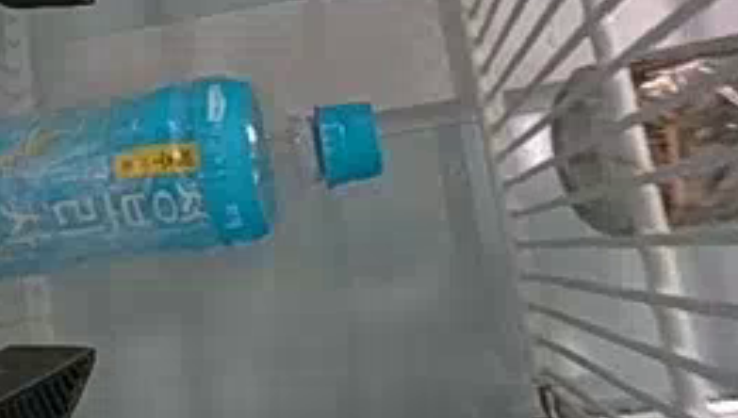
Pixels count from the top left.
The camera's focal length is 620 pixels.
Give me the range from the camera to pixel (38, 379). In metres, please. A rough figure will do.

0.13

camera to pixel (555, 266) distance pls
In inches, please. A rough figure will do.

14

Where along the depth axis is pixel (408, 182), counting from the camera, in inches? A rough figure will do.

15

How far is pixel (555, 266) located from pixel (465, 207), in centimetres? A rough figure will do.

6

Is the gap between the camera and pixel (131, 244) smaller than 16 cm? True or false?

False

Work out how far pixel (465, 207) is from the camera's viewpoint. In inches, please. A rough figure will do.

15

